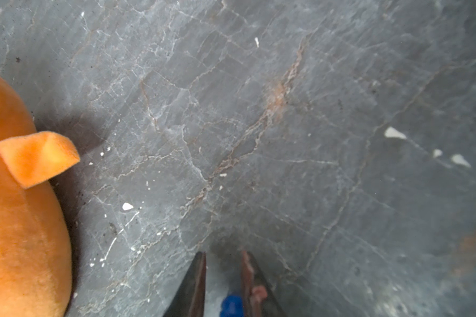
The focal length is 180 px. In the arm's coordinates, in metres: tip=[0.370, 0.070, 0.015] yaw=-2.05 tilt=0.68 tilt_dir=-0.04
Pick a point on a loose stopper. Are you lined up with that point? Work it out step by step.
Loose stopper: at (231, 305)
Spot straight below the gripper: (230, 255)
Gap right in the image: about 0.002 m
Gap up in the image: about -0.023 m
Image right, in the arm's axes = (cos(yaw), sin(yaw)) = (cos(-2.05), sin(-2.05)) = (-0.461, -0.887)
Image up, in the arm's axes = (-sin(yaw), cos(yaw)) = (0.887, -0.461)
Move = gap right * image right + gap up * image up = 0.002 * (-0.461, -0.887) + (-0.023) * (0.887, -0.461) = (-0.021, 0.009) m
Target = tip + move = (0.370, 0.070) + (-0.021, 0.009) = (0.349, 0.079) m
Length of the move = sqrt((-0.021)^2 + 0.009^2) = 0.023 m
Lined up (within 0.02 m)? 0.023 >= 0.02, so no
